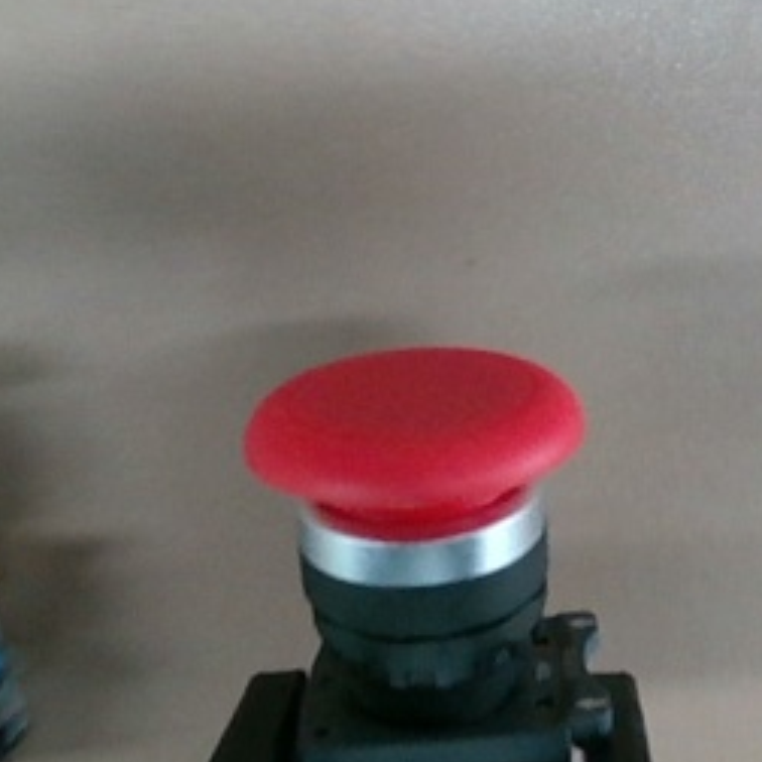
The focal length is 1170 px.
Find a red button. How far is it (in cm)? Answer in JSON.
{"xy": [406, 446], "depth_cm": 12.5}
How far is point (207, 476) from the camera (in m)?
0.20
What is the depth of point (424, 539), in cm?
12.5
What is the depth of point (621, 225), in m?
0.19
